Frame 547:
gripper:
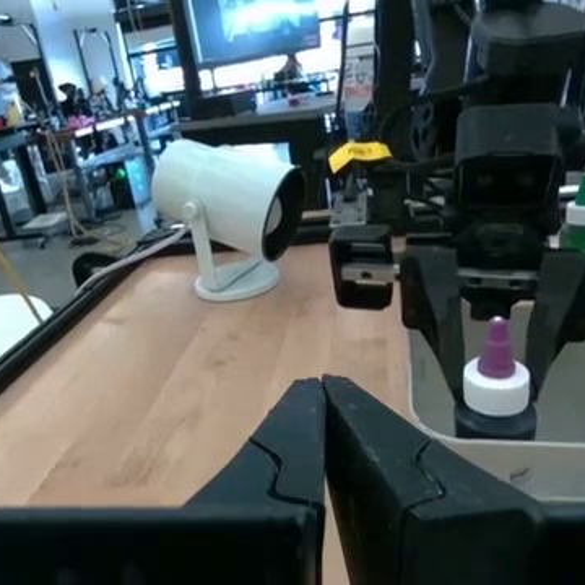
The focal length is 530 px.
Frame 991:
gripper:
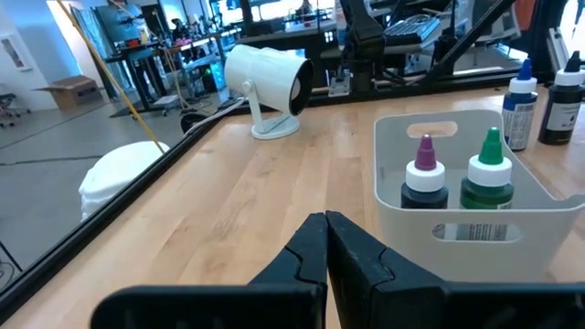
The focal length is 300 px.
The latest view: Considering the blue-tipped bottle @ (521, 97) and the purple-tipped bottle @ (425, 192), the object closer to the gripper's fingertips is the purple-tipped bottle.
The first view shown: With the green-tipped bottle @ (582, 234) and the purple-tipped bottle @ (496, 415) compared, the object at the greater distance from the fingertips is the green-tipped bottle.
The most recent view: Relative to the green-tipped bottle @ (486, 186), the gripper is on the left.
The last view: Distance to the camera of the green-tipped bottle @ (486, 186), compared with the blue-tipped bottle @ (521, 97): closer.
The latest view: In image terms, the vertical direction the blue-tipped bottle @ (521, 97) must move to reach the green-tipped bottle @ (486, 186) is down.
